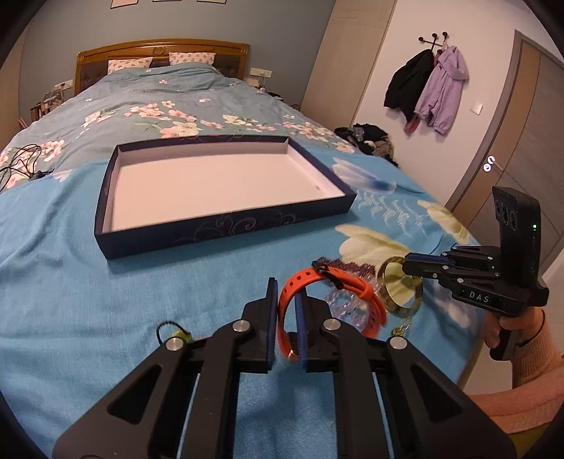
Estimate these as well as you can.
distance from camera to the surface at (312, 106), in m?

Roughly 2.313 metres from the viewpoint.

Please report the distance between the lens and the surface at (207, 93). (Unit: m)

That's 1.047 metres.

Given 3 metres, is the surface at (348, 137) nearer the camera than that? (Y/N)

Y

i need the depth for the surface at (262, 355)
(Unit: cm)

The camera is 6.6 centimetres from the surface at (262, 355).

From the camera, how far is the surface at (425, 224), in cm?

It's about 33.9 centimetres away.

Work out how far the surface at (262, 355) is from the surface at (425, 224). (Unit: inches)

~15.1 inches

